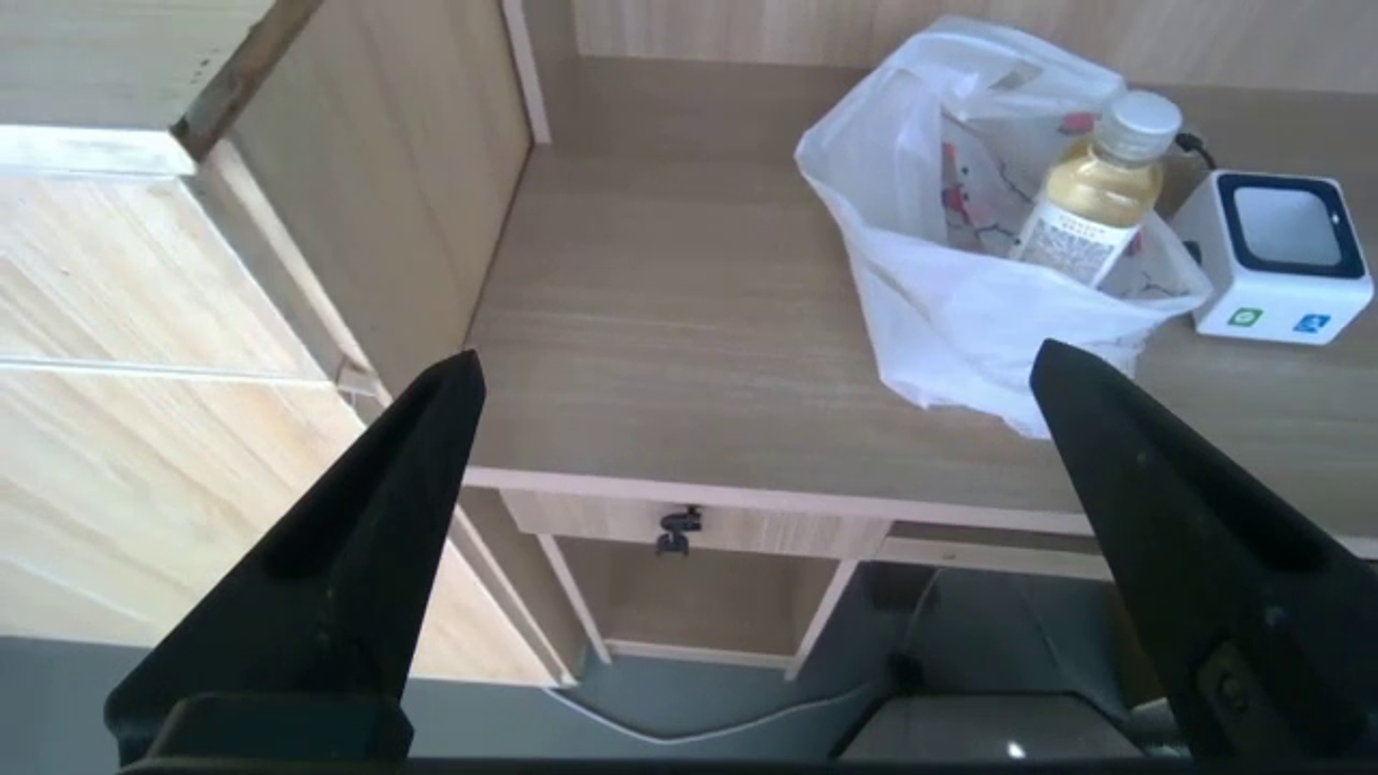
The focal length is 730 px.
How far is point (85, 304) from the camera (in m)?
0.323
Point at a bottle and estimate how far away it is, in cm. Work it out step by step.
Position in the image: (1103, 184)
Edge pixels: (1056, 162), (1150, 209)
Apparent size = √((1150 - 1056)² + (209 - 162)²) = 105 px
Actual size ≈ 5.7 cm
Depth = focal length × actual size / apparent size = 730 × 5.7 / 105 = 39.6 cm
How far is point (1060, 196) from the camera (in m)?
0.413
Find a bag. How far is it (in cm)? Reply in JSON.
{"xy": [935, 147], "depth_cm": 57.2}
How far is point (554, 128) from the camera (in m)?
0.633
